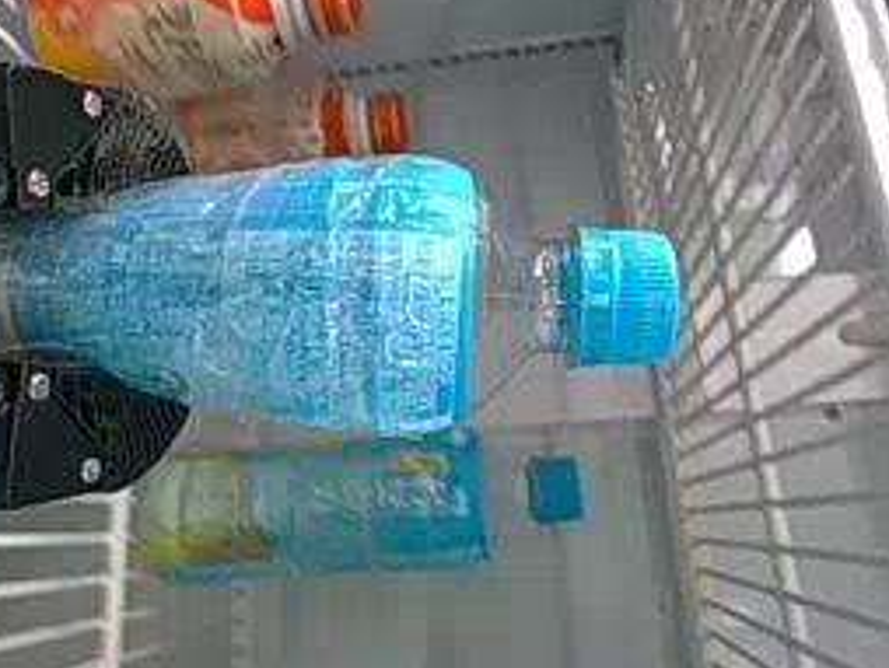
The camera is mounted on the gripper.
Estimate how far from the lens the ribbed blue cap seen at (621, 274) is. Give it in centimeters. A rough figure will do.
Looks like 15 centimeters.

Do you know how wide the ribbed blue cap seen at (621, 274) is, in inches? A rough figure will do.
That'd be about 1 inch.

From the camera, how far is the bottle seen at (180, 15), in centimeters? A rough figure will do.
The depth is 29 centimeters.

